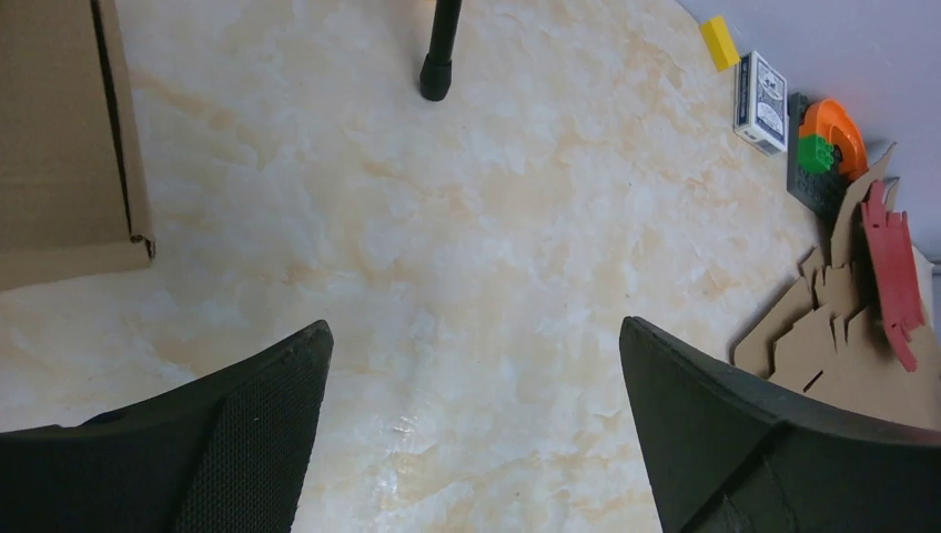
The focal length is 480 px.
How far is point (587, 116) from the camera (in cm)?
37.0
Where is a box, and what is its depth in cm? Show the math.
Location: (759, 82)
Opposite edges: (760, 56), (760, 150)
Size in pixels = 150 − 56 = 94 px
Physical size ≈ 10.0 cm
Depth = focal length × physical size ÷ size in pixels = 480 × 10.0 ÷ 94 = 51.1 cm
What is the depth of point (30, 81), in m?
0.179
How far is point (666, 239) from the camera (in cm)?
40.0
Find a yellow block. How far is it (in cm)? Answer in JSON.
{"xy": [714, 28], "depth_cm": 47.1}
